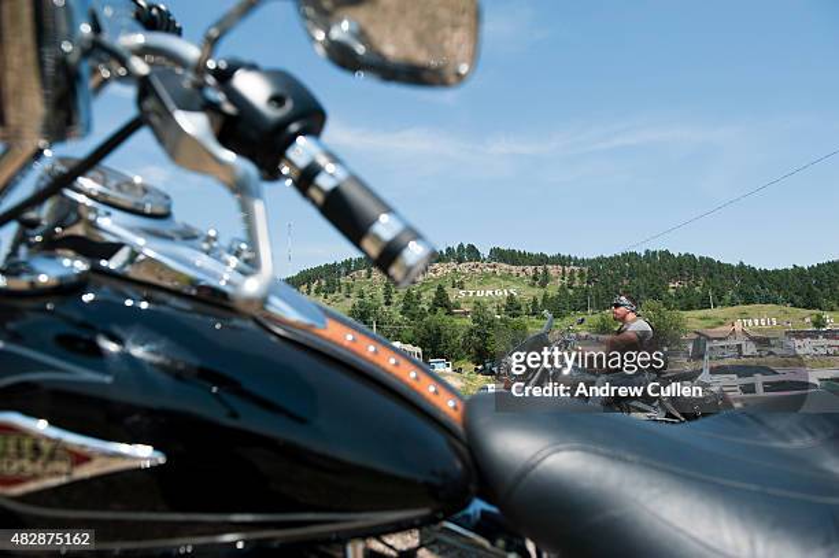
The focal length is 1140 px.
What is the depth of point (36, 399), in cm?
78.4
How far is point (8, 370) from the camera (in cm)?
78.5
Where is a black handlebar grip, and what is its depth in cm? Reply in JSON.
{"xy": [357, 211], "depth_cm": 74.5}
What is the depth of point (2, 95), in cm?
72.4
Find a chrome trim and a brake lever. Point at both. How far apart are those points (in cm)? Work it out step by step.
Chrome trim: pixel (162, 254), depth ≈ 82.4 cm
Brake lever: pixel (215, 162), depth ≈ 73.4 cm
Gap across the image ≈ 7.9 cm
Depth gap = 82.4 - 73.4 = 9.0 cm
Distance = √(gap across the image² + depth gap²) = √(7.9² + 9.0²) = 12.0 cm
